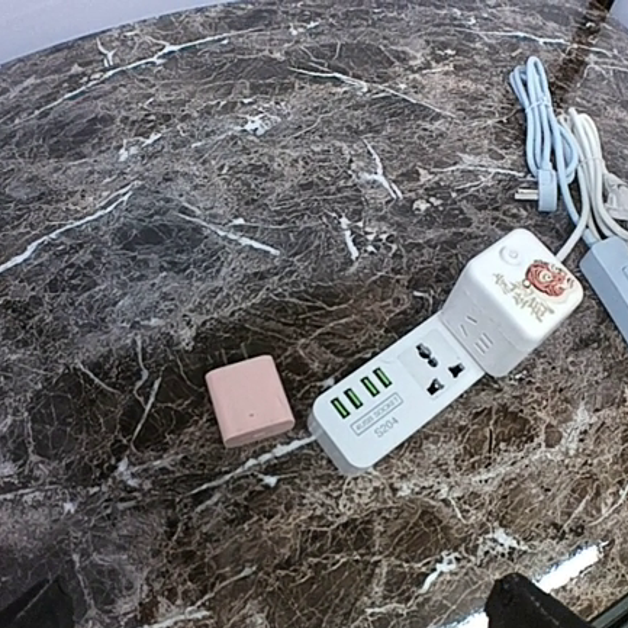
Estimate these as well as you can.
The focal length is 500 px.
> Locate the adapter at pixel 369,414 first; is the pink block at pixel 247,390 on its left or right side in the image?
left
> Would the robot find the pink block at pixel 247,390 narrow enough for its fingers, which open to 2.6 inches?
yes
